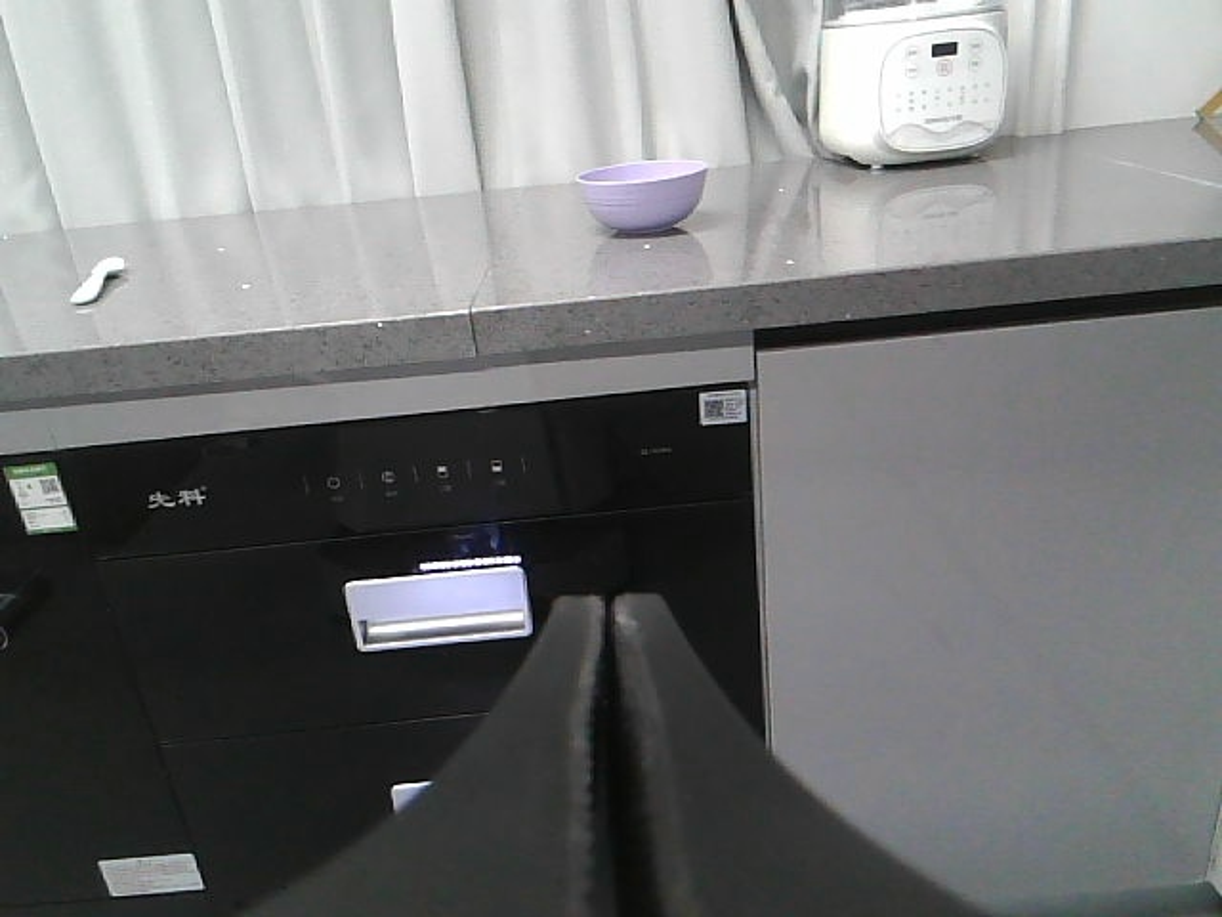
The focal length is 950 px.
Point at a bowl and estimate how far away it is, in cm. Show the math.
Position in the image: (644, 191)
Edges: (583, 197), (701, 197)
Size in pixels = 701 - 583 = 118 px
True size ~ 11.6 cm
Depth = focal length * true size / size in pixels = 950 * 11.6 / 118 = 93.4 cm
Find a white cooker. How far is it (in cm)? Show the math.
Position in the image: (911, 81)
Edges: (816, 85), (1007, 85)
Size in pixels = 1007 - 816 = 191 px
True size ~ 23.1 cm
Depth = focal length * true size / size in pixels = 950 * 23.1 / 191 = 114.9 cm
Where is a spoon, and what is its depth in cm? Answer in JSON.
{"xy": [96, 281], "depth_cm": 94.9}
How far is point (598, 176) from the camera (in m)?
1.00
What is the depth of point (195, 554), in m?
0.85
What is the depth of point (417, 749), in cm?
94.2
